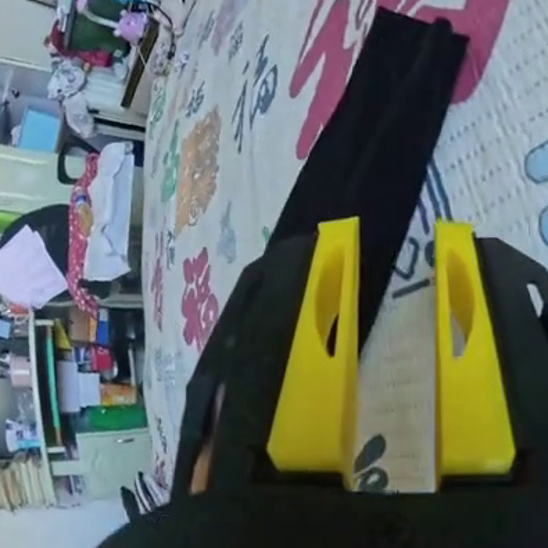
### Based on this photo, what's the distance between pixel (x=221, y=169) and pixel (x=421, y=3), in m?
0.336 metres

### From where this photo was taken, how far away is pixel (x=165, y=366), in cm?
75.6 centimetres

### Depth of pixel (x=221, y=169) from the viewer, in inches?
19.5 inches

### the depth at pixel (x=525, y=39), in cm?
13.9 centimetres

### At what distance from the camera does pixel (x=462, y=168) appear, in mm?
175 millimetres

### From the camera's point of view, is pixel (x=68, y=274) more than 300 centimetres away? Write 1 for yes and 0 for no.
0

